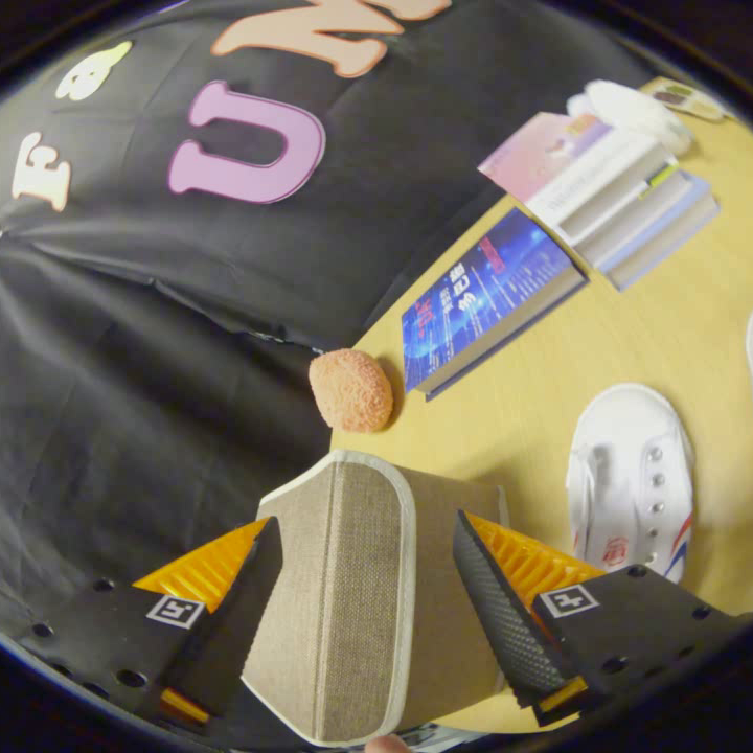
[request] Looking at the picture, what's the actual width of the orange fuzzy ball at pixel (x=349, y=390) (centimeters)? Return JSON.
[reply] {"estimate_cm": 11.7}
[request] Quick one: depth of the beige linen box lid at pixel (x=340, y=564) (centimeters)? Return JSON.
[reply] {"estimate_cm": 16.3}
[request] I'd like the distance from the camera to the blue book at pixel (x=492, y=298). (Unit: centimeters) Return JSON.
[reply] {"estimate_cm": 34.7}
